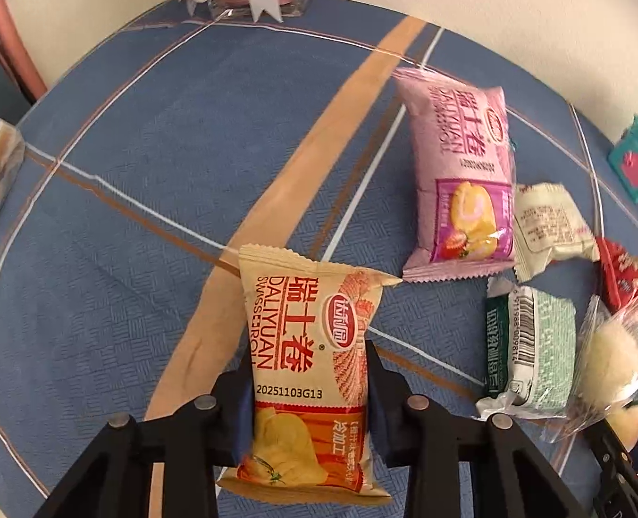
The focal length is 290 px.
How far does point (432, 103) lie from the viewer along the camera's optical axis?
0.354 ft

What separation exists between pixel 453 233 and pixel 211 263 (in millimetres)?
110

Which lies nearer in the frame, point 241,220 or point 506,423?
point 506,423

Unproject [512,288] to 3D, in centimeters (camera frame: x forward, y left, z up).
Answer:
(11.6, -9.2, -1.2)

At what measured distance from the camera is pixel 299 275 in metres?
0.10

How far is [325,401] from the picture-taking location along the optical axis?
80 millimetres

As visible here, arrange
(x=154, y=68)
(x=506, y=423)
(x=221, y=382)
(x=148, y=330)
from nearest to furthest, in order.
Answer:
(x=506, y=423) < (x=221, y=382) < (x=148, y=330) < (x=154, y=68)

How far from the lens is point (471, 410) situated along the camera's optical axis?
0.370ft

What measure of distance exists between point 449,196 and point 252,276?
8.6cm

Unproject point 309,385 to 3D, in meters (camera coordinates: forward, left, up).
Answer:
(0.082, 0.003, -0.038)

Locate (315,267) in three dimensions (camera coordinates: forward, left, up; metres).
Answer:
(0.109, 0.001, -0.003)

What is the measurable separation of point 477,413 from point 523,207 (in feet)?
0.39

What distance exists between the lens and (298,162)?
15.5 cm

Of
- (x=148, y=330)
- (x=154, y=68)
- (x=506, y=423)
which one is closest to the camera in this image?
(x=506, y=423)

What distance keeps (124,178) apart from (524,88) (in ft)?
1.24

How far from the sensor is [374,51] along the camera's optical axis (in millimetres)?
206

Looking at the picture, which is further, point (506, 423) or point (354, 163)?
point (354, 163)

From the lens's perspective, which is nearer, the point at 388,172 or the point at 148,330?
the point at 148,330

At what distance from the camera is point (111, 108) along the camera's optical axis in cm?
17.6

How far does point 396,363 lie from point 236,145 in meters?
0.15

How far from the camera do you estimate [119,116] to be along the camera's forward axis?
0.562 feet

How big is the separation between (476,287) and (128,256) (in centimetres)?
18.4

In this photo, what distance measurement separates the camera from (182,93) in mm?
178
